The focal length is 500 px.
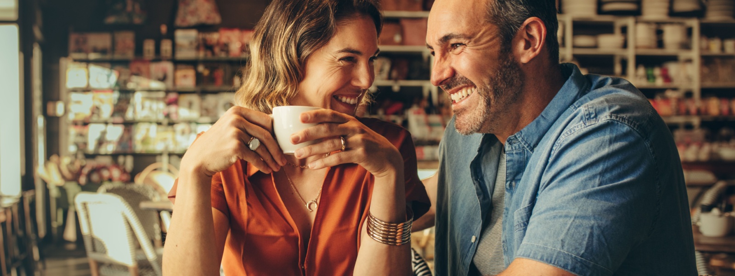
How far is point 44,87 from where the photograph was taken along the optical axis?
6605mm

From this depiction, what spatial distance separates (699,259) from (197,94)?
18.3ft

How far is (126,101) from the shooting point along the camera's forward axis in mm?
6324

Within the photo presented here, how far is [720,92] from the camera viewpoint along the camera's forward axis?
6.19 metres

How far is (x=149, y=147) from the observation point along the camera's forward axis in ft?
20.9

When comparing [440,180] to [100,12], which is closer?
[440,180]

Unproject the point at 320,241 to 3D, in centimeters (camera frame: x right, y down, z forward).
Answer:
(-10, 23, 109)

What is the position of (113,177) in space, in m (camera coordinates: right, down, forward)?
(-3.23, 0.50, 6.33)

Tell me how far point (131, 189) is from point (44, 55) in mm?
3698

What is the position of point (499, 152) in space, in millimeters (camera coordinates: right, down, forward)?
(327, 35, 1241)

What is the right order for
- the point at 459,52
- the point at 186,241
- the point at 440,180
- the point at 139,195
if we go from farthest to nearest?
1. the point at 139,195
2. the point at 440,180
3. the point at 459,52
4. the point at 186,241

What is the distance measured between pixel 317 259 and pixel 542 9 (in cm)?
76

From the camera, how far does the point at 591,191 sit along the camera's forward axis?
815mm

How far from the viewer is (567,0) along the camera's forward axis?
558 cm

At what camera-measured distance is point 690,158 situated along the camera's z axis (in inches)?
220

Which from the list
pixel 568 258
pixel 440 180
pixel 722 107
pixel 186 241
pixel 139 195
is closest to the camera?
pixel 568 258

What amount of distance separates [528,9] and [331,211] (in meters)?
0.64

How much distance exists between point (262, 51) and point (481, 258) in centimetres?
73

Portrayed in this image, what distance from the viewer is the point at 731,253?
198cm

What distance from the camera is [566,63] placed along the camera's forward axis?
4.10 ft

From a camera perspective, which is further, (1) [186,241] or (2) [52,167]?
(2) [52,167]

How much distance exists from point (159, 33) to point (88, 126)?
150 centimetres

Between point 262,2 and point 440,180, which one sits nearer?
point 440,180
